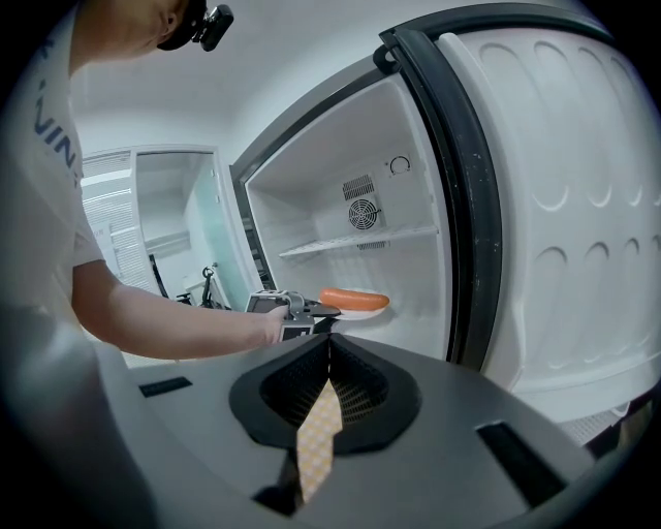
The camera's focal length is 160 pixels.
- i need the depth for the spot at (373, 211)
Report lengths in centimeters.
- 37.7 cm.
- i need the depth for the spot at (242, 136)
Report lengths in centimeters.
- 127.8 cm.
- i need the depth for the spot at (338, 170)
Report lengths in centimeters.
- 37.5 cm.
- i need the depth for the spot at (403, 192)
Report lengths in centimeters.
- 32.2 cm.
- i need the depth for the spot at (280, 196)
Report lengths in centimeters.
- 39.6 cm.
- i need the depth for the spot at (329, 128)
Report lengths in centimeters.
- 19.1 cm.
